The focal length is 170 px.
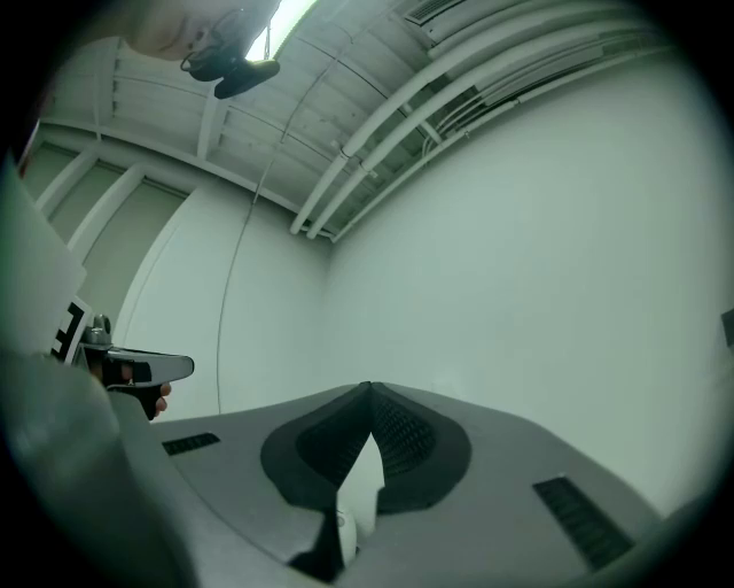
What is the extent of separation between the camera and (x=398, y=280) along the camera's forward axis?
103.6 cm

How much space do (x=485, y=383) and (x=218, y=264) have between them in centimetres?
190.0

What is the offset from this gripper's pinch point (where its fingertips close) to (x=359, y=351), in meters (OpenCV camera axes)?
(-0.054, 0.326, 0.974)

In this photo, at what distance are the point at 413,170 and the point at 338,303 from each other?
1.25m

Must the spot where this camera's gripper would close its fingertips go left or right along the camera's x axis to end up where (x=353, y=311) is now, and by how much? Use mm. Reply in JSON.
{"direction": "left", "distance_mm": 106}

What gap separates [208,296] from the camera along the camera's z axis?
1062 mm

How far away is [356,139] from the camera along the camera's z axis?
3.249ft

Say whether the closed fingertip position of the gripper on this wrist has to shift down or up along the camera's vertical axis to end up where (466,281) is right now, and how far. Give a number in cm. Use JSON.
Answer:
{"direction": "up", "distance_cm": 10.3}

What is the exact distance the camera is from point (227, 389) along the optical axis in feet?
3.07

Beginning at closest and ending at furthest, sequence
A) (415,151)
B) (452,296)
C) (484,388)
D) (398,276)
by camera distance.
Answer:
(484,388) < (452,296) < (398,276) < (415,151)

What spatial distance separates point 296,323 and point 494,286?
148.7 cm

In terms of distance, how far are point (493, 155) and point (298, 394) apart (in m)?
2.19

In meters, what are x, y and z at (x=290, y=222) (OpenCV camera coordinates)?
(-0.914, -0.828, 1.842)

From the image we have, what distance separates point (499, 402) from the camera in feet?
1.48

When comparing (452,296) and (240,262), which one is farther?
(240,262)

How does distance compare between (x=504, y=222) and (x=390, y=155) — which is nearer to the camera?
(x=504, y=222)

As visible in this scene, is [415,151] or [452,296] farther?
[415,151]

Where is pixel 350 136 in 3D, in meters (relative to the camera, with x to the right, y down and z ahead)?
(-0.174, -1.465, 1.285)

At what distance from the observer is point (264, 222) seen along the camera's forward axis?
1.61 meters

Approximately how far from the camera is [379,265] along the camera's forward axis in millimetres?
1239

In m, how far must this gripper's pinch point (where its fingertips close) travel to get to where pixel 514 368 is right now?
0.64

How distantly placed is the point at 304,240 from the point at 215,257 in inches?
37.74

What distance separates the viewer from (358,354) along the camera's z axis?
1078 mm

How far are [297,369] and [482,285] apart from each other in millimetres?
1439

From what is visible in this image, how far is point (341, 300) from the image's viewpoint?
1.48 meters

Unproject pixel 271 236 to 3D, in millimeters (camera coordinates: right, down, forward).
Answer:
(-1017, -594, 1617)

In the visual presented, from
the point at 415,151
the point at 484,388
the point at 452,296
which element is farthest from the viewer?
the point at 415,151
